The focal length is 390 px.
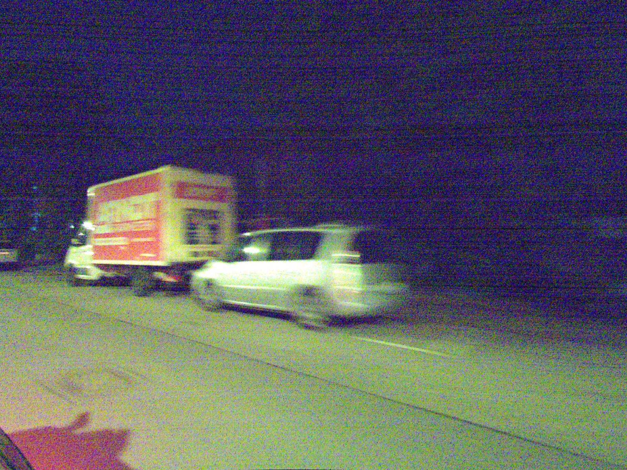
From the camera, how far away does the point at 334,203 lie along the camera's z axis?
9.85 meters

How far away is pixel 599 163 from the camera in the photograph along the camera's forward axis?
28.0 ft

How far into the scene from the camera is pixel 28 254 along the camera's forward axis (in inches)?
1053

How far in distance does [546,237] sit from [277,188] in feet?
50.3

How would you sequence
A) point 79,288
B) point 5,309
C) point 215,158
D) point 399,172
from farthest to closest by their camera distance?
point 215,158 → point 79,288 → point 399,172 → point 5,309

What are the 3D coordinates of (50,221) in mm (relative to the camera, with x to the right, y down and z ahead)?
(-16104, -840, 23346)

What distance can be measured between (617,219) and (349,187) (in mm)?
6274

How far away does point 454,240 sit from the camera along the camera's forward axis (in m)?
11.2

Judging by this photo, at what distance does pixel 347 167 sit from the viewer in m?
10.4

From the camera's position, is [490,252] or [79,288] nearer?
[490,252]

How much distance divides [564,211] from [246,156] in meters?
18.0

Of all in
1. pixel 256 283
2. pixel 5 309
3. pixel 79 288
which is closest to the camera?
pixel 256 283

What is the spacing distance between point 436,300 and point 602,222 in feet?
13.6

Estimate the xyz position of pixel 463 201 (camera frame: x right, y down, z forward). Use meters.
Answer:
(3.71, -0.82, 9.84)

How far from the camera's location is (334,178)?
1061 centimetres

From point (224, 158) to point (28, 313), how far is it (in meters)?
18.0

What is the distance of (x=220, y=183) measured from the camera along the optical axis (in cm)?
1071

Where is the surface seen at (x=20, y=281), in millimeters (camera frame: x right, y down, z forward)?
(-12114, 1864, 15741)

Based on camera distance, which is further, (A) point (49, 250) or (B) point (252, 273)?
(A) point (49, 250)

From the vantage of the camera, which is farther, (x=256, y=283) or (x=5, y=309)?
(x=5, y=309)

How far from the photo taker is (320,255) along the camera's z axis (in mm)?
6326

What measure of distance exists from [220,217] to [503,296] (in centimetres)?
729

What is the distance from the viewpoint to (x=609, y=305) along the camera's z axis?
8.01 meters
